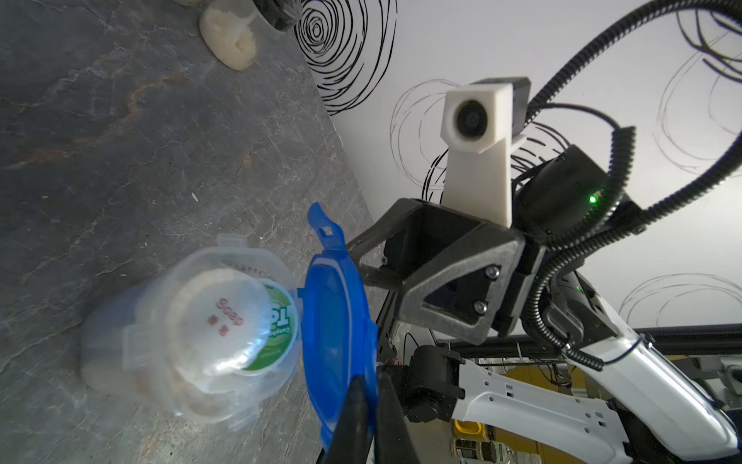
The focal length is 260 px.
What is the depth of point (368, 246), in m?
0.152
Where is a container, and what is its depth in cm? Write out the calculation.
Pixel: (243, 26)
Edge pixels: (201, 35), (282, 35)
Size in pixels = 282 - 201 = 81 px
Physical size ≈ 9.6 cm
Distance = focal length · physical size / size in pixels = 260 · 9.6 / 81 = 30.8 cm
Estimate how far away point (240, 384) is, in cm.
12.0
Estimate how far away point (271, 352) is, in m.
0.128
